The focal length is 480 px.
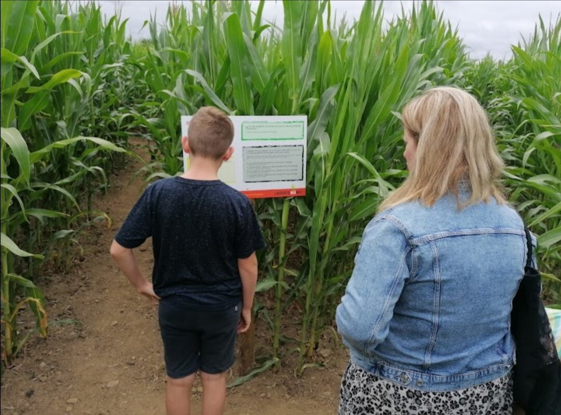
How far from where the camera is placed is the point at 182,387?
223 cm

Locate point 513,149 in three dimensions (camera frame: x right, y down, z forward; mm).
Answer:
(1872, -468, 3869)

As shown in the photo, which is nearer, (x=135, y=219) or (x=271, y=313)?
(x=135, y=219)

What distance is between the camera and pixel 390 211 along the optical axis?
133 centimetres

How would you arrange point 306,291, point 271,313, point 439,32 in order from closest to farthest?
point 306,291 → point 271,313 → point 439,32

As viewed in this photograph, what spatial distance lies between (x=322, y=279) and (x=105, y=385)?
140 cm

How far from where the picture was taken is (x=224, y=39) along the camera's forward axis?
282 cm

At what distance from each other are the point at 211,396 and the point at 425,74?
2.21 meters

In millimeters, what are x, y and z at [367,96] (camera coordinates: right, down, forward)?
(444, -564, 2455)

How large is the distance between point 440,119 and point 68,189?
313cm

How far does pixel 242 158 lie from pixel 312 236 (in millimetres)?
521

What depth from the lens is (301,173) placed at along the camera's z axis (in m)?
2.48

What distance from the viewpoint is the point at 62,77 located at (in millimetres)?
2238

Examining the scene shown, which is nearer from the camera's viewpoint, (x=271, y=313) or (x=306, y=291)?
(x=306, y=291)

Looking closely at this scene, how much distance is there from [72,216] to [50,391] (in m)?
1.45

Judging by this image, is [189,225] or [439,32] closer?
[189,225]

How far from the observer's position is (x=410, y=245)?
127 cm

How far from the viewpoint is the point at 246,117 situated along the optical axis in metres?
2.31

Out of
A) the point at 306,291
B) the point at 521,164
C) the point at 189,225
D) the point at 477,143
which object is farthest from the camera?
the point at 521,164

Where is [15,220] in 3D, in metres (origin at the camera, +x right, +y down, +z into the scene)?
(-1.42, 0.07, 2.58)

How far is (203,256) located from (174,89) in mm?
1247

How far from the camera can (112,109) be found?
513cm

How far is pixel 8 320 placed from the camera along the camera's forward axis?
2.52 metres
